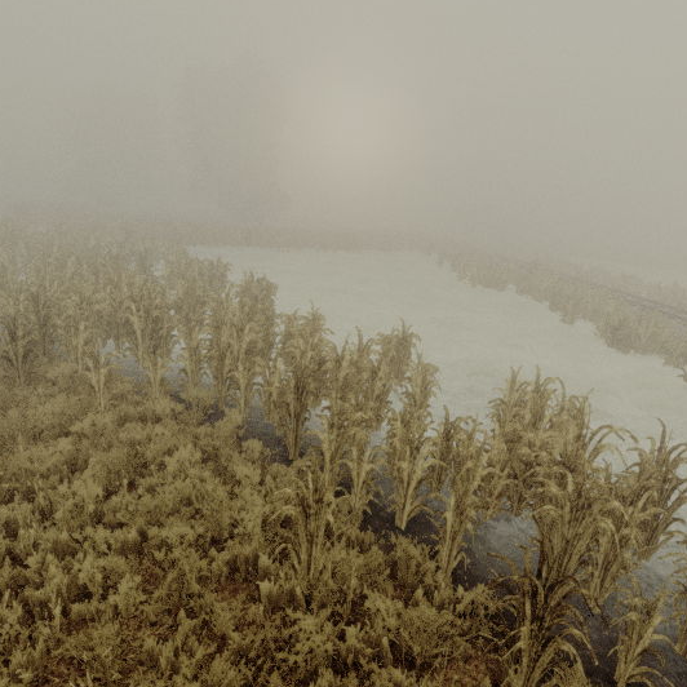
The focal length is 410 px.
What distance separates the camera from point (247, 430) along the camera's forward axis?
818 cm

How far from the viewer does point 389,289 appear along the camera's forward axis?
963 inches

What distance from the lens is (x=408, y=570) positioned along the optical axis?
16.6 ft

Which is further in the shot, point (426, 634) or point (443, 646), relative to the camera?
point (443, 646)

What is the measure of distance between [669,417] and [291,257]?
2698cm

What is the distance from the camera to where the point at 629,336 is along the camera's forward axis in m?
15.2

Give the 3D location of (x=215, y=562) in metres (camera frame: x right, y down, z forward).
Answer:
(-1.50, 2.55, 4.96)

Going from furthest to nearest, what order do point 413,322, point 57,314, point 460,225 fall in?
1. point 460,225
2. point 413,322
3. point 57,314

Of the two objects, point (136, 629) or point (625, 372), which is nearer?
point (136, 629)

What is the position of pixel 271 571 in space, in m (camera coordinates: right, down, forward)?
(-0.84, 2.66, 4.97)

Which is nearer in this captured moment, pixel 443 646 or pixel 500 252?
pixel 443 646

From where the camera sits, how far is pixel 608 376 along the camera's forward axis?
45.4 ft

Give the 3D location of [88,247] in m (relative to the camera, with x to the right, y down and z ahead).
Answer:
(-13.52, -5.16, 21.69)

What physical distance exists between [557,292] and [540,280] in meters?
2.21

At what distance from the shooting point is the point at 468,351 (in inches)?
585

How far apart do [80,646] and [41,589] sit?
3.27 ft

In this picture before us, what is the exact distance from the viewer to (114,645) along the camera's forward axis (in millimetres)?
3885

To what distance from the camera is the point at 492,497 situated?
6.13 m

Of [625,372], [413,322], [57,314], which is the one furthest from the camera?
[413,322]
